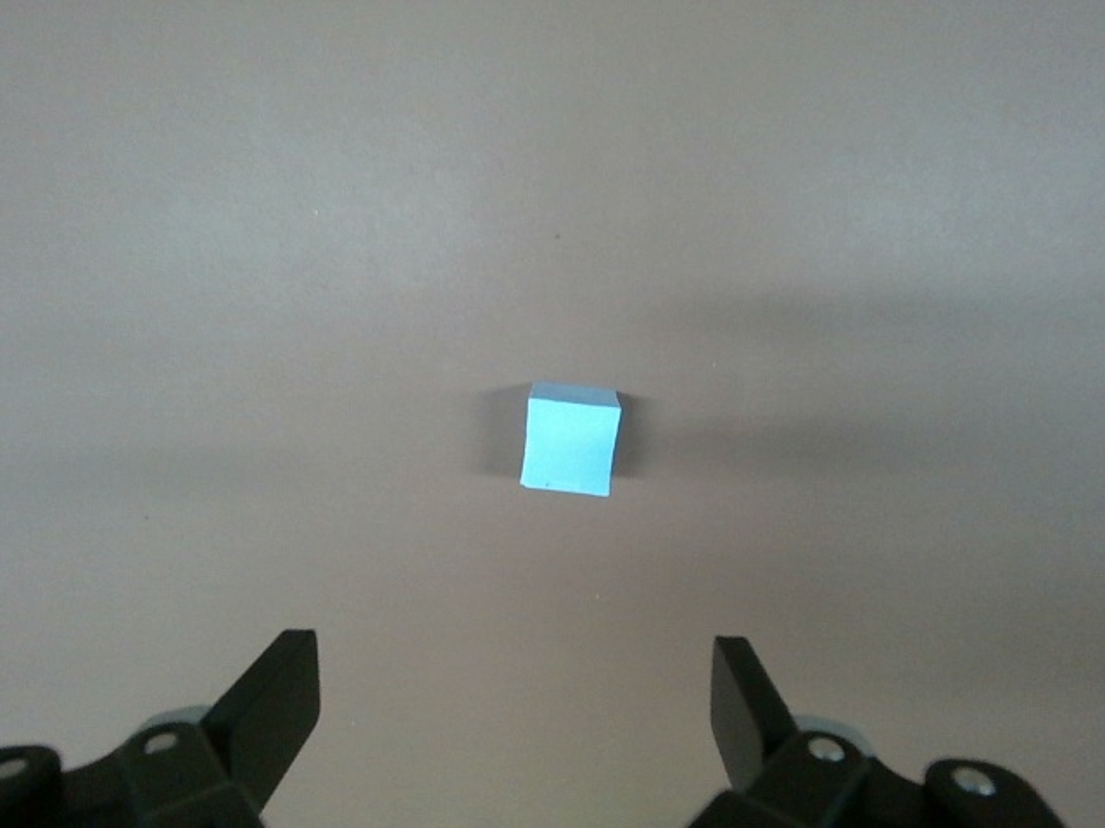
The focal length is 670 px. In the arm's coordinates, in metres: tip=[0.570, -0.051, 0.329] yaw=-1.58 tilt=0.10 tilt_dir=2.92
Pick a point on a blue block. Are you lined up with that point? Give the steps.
Blue block: pixel (574, 421)
Spot straight below the gripper: (550, 439)
Gap right in the image: about 0.015 m
Gap up in the image: about 0.011 m
Image right, in the arm's axes = (cos(yaw), sin(yaw)) = (cos(-1.58), sin(-1.58)) = (-0.009, -1.000)
Image up, in the arm's axes = (-sin(yaw), cos(yaw)) = (1.000, -0.009)
Move = gap right * image right + gap up * image up = 0.015 * (-0.009, -1.000) + 0.011 * (1.000, -0.009) = (0.011, -0.015) m
New position = tip + move = (0.570, -0.051) + (0.011, -0.015) = (0.581, -0.066) m
Length of the move = sqrt(0.011^2 + (-0.015)^2) = 0.019 m
Lined up (within 0.02 m)? 0.019 < 0.02, so yes
